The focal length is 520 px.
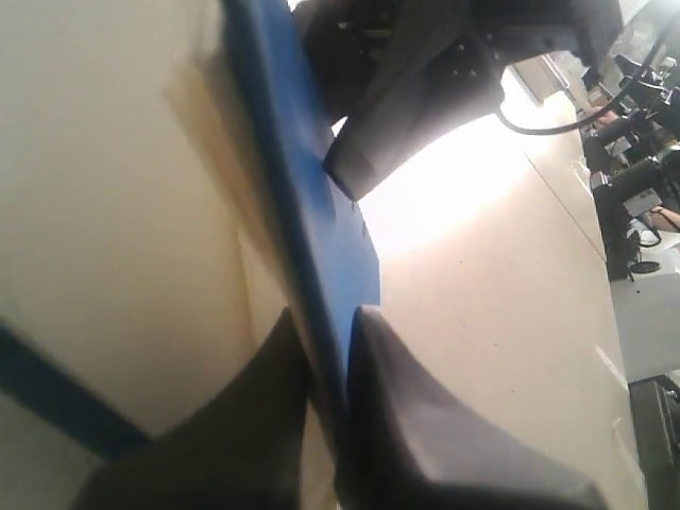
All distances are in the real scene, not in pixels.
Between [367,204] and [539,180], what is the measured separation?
0.515 m

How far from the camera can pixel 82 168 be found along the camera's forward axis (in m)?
0.195

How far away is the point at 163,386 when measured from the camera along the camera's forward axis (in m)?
0.173

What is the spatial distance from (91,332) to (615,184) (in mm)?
1205

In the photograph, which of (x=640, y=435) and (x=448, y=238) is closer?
(x=448, y=238)

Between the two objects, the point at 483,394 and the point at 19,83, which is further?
the point at 483,394

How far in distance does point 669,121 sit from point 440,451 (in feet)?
4.162

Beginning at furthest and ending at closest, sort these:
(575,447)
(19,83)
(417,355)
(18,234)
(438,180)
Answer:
(438,180) → (575,447) → (417,355) → (19,83) → (18,234)

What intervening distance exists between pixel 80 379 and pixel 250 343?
0.068m

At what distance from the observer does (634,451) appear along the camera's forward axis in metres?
0.461

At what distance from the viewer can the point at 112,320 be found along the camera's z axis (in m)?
0.172

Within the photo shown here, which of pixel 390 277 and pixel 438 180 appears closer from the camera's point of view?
pixel 390 277

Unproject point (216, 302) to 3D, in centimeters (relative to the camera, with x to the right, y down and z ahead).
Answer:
(-4.8, 2.8, 20.8)

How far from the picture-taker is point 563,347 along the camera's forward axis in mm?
466

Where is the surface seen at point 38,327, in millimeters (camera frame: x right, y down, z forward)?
(-88, 28, 155)

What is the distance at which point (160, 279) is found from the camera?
194mm

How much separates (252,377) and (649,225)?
4.898ft

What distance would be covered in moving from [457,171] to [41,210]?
40.5cm

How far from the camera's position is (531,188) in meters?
0.709

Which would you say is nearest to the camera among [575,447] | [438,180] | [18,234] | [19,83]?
[18,234]

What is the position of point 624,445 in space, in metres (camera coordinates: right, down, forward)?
(0.243, 0.182, 0.449)

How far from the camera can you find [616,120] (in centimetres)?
173.7

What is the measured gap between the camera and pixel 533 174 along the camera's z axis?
76.7cm
